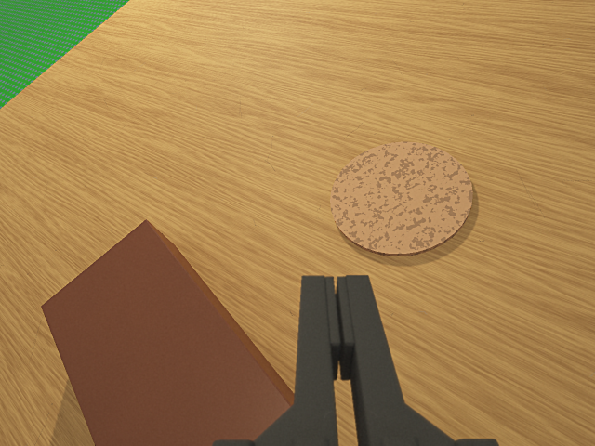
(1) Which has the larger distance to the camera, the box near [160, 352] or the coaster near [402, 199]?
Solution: The coaster
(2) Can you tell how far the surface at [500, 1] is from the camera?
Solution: About 37.2 cm
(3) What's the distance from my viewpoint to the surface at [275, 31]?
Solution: About 45.7 cm
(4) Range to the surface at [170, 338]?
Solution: About 22.5 cm
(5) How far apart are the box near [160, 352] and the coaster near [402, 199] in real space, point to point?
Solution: About 19.1 cm
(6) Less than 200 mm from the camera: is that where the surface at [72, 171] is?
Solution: No
